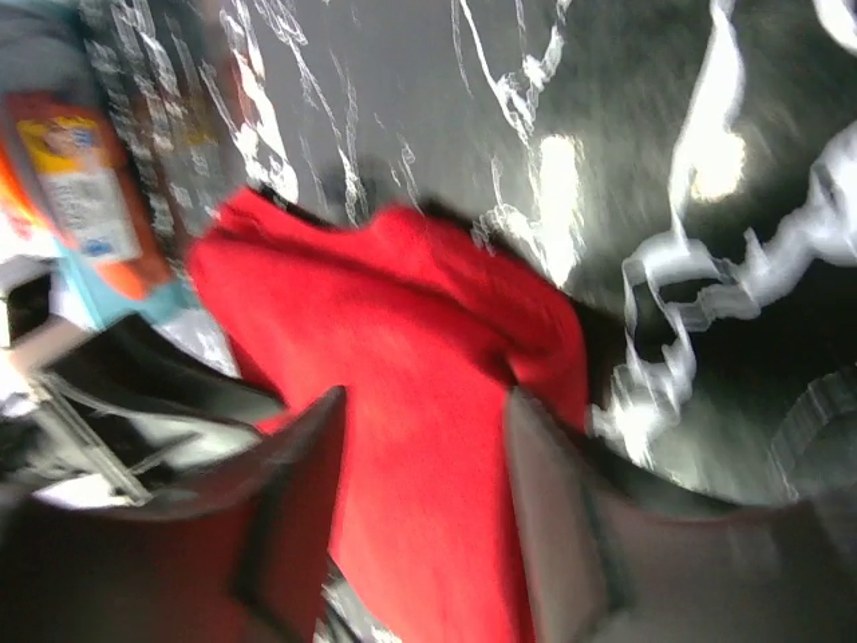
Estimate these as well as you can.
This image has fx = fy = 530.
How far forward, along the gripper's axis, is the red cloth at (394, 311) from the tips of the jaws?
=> Roughly 3.6 centimeters
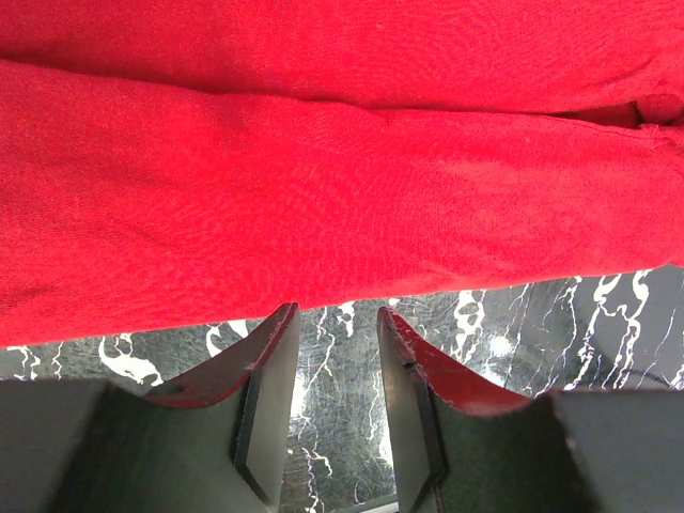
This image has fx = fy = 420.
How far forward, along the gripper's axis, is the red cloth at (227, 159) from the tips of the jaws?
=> Roughly 7.3 centimeters
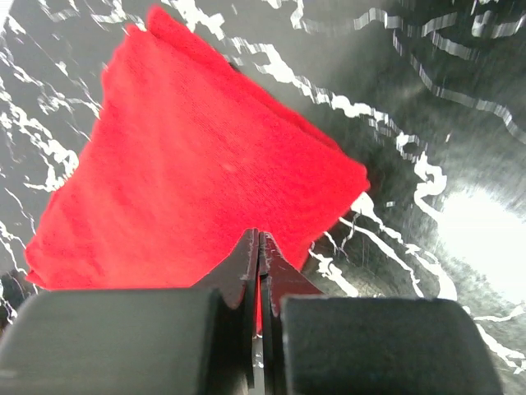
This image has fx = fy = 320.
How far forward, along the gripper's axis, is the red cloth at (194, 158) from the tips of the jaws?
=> Roughly 7.6 centimeters
